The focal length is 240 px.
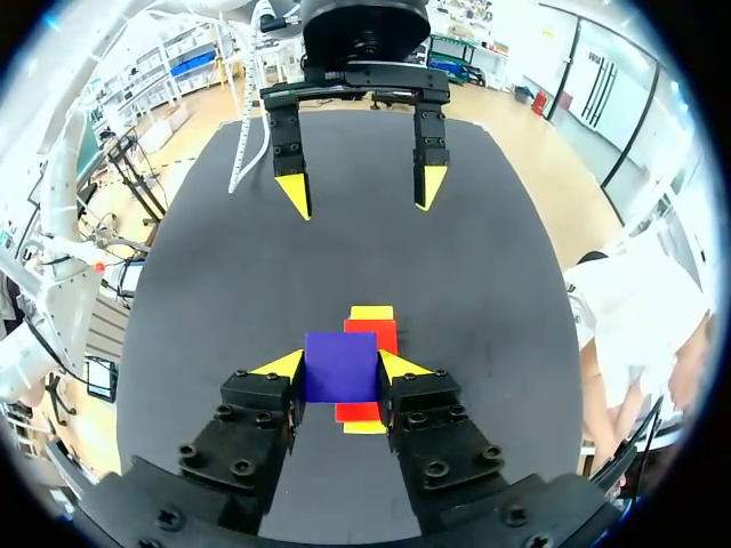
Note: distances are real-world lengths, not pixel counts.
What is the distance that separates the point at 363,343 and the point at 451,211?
294 mm

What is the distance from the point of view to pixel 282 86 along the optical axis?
0.432ft

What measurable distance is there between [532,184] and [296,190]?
2.161 metres

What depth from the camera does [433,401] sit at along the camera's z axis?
0.068 meters

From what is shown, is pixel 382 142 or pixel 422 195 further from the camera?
pixel 382 142

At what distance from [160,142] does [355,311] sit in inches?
124.05

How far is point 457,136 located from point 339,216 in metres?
0.345

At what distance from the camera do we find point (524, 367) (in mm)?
217

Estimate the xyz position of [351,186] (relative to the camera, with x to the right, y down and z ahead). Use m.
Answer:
(0.001, -0.120, 0.351)

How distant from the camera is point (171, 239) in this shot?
12.24 inches

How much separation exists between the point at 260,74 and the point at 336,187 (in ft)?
9.009

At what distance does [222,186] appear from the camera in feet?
1.184

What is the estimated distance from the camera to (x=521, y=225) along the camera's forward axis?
0.318 meters

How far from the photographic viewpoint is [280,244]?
0.991ft

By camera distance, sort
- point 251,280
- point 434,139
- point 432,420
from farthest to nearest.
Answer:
1. point 251,280
2. point 434,139
3. point 432,420

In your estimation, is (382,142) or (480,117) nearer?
(382,142)

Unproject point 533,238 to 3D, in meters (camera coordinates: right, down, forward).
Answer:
(0.297, -0.045, 0.307)

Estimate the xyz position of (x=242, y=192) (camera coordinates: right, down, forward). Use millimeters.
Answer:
(-174, -119, 351)

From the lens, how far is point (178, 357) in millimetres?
227

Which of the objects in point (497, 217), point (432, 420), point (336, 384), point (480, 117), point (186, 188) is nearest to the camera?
point (432, 420)

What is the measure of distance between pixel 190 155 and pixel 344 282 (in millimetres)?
2339

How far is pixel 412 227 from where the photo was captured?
1.030ft

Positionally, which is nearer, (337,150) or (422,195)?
(422,195)
